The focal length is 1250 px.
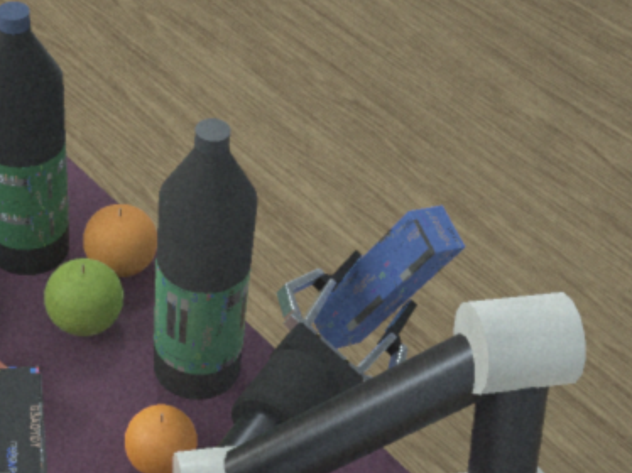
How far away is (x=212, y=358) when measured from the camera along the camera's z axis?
1188 millimetres

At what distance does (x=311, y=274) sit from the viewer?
114.2cm

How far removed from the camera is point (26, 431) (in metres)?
0.790

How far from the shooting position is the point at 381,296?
116.8 centimetres

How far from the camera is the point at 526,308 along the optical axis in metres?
0.871

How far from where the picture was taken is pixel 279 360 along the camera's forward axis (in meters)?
1.058

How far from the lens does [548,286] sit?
106.81 inches

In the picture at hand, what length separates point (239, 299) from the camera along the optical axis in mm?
1152
